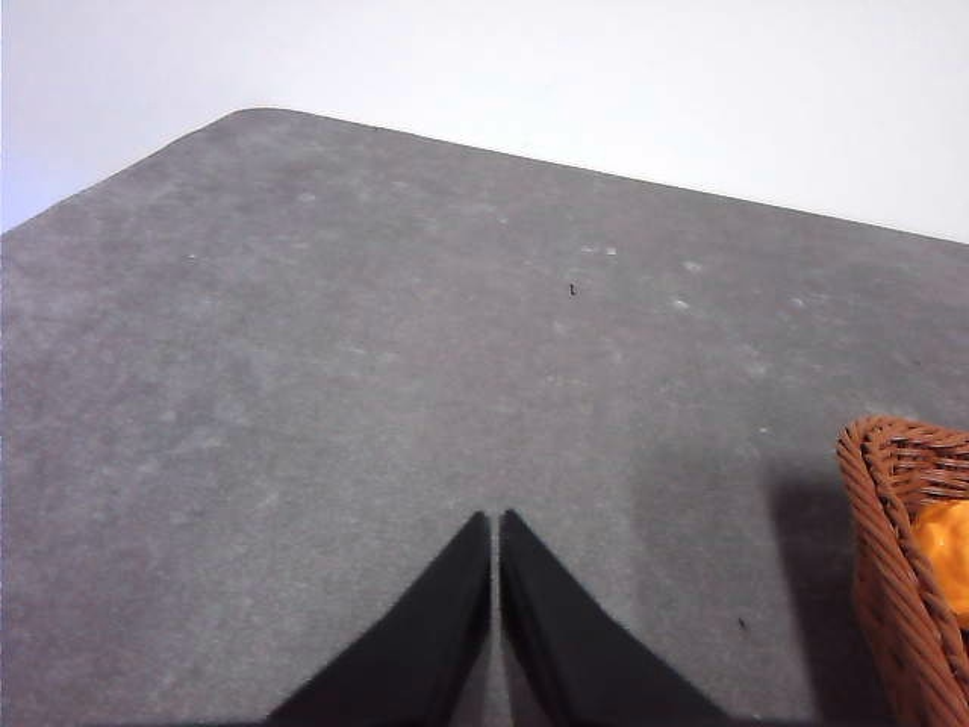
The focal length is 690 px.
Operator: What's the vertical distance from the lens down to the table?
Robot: Approx. 21.4 cm.
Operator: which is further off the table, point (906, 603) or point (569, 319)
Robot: Point (906, 603).
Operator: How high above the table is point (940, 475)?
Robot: Approx. 5.1 cm.
